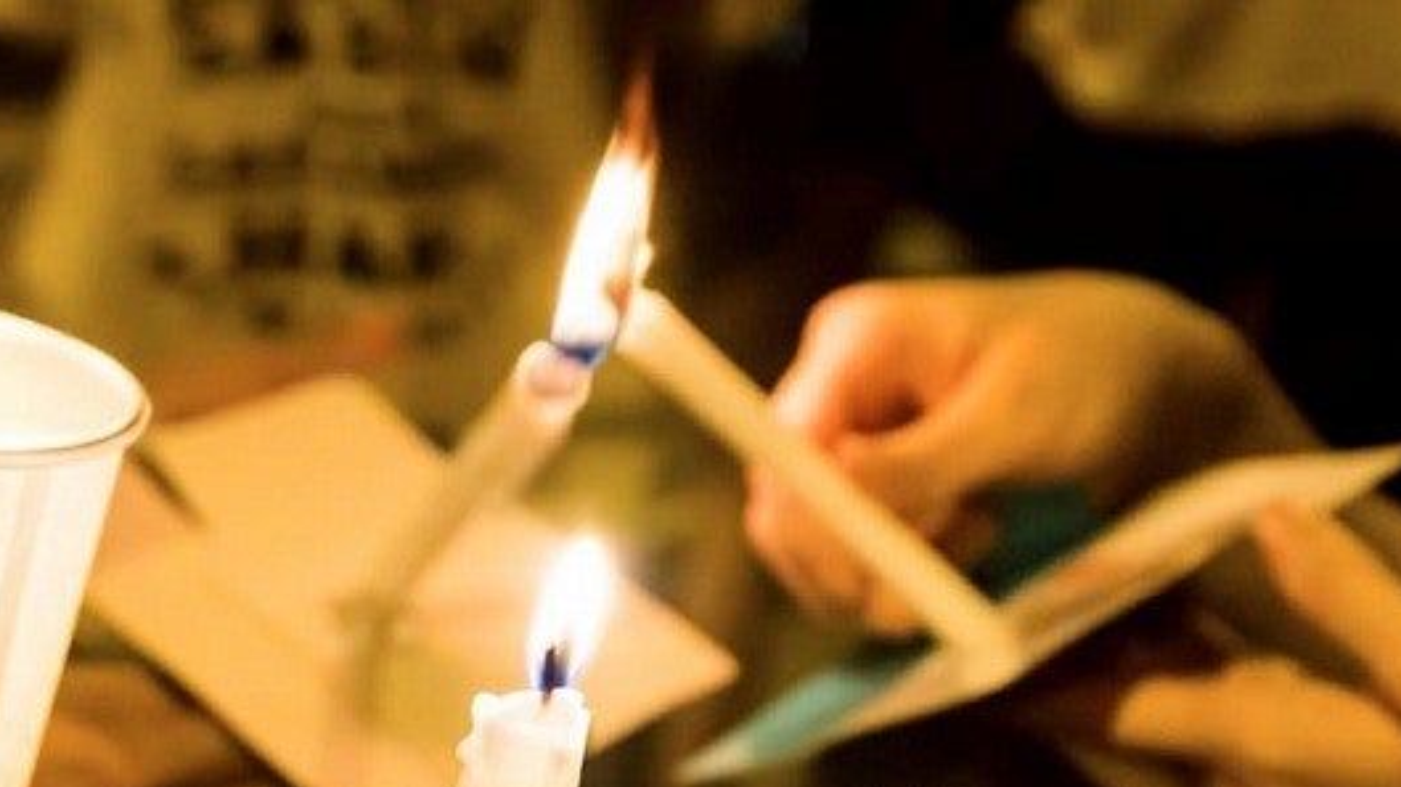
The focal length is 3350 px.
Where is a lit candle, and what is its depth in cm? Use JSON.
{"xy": [533, 380], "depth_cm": 50.7}
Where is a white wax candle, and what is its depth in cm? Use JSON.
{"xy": [803, 470], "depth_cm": 55.2}
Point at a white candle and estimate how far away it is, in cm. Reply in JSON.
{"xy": [517, 785], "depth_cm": 40.9}
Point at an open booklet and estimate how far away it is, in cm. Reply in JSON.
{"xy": [1047, 600], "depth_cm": 59.1}
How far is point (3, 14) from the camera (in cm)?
78.3
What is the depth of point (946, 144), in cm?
86.2
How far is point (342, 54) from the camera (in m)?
0.755
